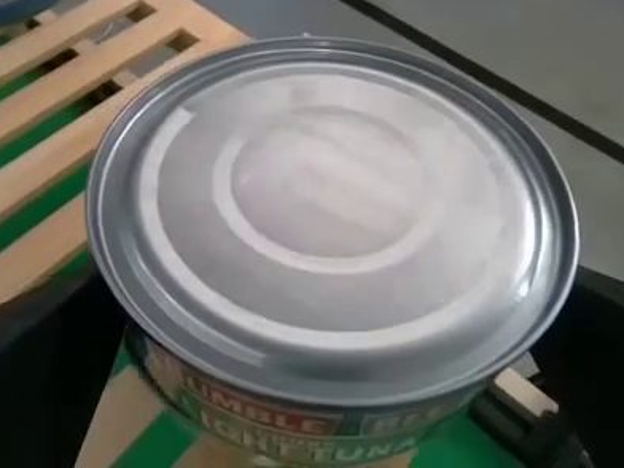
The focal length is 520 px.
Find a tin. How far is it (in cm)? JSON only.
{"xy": [331, 214], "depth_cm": 9.3}
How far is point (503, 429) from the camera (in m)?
0.287
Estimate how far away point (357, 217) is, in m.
0.093
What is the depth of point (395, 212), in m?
0.093
